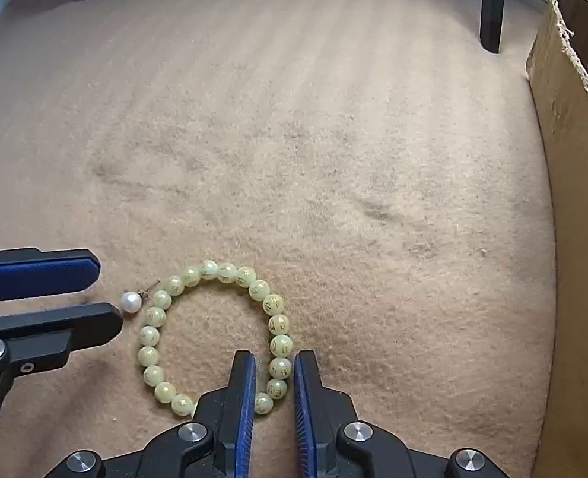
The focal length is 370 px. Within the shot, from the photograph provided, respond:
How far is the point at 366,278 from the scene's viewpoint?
131 millimetres

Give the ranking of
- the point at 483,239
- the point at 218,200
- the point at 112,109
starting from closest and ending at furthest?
the point at 483,239 < the point at 218,200 < the point at 112,109

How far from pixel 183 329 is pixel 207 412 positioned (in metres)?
0.049

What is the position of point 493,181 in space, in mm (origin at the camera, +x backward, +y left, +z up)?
(-145, -90, 27)

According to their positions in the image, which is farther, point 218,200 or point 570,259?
point 218,200

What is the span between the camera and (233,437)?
7.5cm

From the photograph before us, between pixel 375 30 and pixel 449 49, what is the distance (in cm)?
4.9

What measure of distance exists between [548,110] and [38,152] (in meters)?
0.291

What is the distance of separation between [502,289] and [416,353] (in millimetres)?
43

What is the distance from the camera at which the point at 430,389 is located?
4.36 inches

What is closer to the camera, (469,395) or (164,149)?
(469,395)

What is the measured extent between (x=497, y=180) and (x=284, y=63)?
0.430 feet

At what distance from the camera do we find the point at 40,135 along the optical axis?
0.649 ft

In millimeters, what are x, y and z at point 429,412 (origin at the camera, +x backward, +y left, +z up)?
(-107, -47, -58)

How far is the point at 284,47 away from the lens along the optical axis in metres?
0.203

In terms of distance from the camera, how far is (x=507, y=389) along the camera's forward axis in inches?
4.19

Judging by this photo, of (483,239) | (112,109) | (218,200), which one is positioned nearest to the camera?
(483,239)

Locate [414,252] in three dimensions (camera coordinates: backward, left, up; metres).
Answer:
(-0.134, -0.046, -0.005)

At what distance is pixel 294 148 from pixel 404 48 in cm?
10.6

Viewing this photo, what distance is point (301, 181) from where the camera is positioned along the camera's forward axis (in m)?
0.155

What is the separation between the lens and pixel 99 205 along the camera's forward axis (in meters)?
0.162

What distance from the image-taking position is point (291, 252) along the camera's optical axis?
5.49 inches

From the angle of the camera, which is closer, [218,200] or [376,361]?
[376,361]
